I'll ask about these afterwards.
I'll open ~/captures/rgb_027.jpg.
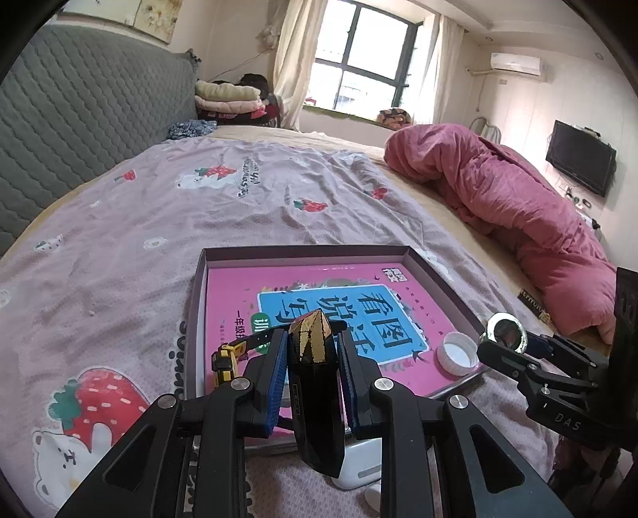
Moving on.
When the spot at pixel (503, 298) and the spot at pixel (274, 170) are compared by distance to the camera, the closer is the spot at pixel (503, 298).
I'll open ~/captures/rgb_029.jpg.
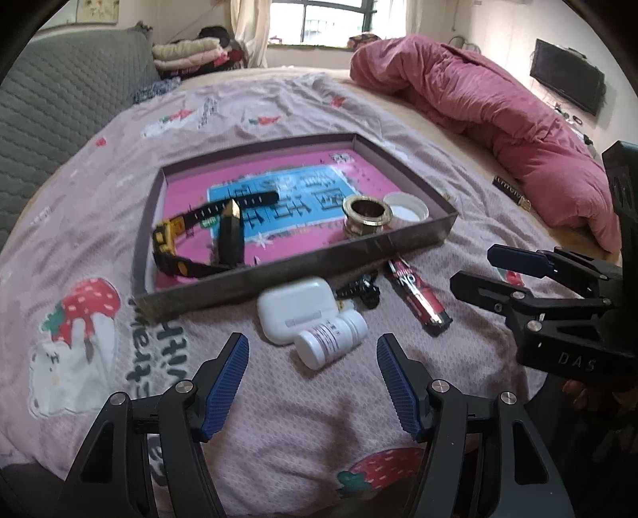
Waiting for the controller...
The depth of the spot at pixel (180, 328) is 17 cm.
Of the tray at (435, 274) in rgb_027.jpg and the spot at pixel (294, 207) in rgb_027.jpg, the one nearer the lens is the tray at (435, 274) in rgb_027.jpg.
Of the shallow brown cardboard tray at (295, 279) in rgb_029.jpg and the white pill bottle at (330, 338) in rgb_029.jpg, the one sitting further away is the shallow brown cardboard tray.
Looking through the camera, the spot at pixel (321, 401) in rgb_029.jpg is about 15 cm away.
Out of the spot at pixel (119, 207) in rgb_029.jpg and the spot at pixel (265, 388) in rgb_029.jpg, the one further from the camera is the spot at pixel (119, 207) in rgb_029.jpg.
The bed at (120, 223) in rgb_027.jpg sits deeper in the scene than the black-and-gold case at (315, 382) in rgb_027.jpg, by 21 cm.
